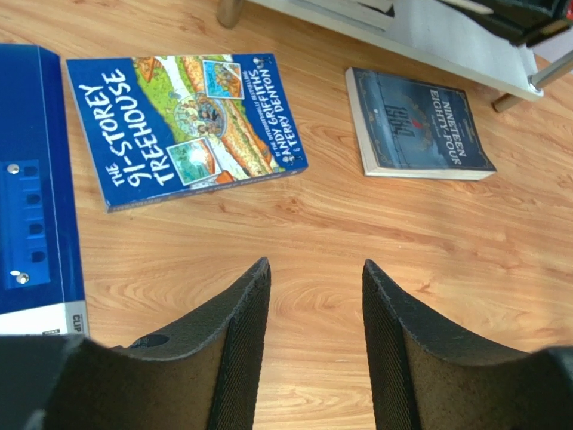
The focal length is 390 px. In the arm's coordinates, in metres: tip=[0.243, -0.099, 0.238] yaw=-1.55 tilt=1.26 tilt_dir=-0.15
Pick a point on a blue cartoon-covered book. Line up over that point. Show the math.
Blue cartoon-covered book: pixel (191, 133)
Where the gripper would land: (198, 316)
Gap right in the picture ≈ -0.030 m
Gap up in the picture ≈ 0.163 m
Picture right, in the arm's axes = (cos(yaw), sin(yaw)) = (cos(-1.55), sin(-1.55)) = (0.021, -1.000)
Picture up, in the arm's axes = (-sin(yaw), cos(yaw)) = (1.000, 0.021)
Move = gap right · picture right + gap up · picture up = -0.030 · (0.021, -1.000) + 0.163 · (1.000, 0.021) = (0.162, 0.033) m
Goal = tip + move = (0.243, -0.099) + (0.162, 0.033) = (0.405, -0.066) m
Length of the move = √(0.162² + 0.033²) = 0.165 m
Lined up before the move (within 0.02 m)? 0.165 ≥ 0.02, so no
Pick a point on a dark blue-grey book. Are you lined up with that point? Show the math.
Dark blue-grey book: pixel (412, 114)
Where the gripper would land: (198, 316)
Gap right in the picture ≈ 0.246 m
Gap up in the picture ≈ 0.274 m
Picture right, in the arm's axes = (cos(yaw), sin(yaw)) = (cos(-1.55), sin(-1.55)) = (0.021, -1.000)
Picture up, in the arm's axes = (-sin(yaw), cos(yaw)) = (1.000, 0.021)
Move = gap right · picture right + gap up · picture up = 0.246 · (0.021, -1.000) + 0.274 · (1.000, 0.021) = (0.279, -0.240) m
Goal = tip + move = (0.243, -0.099) + (0.279, -0.240) = (0.522, -0.339) m
Length of the move = √(0.279² + (-0.240)²) = 0.368 m
Lined up (within 0.02 m)? 0.368 ≥ 0.02, so no
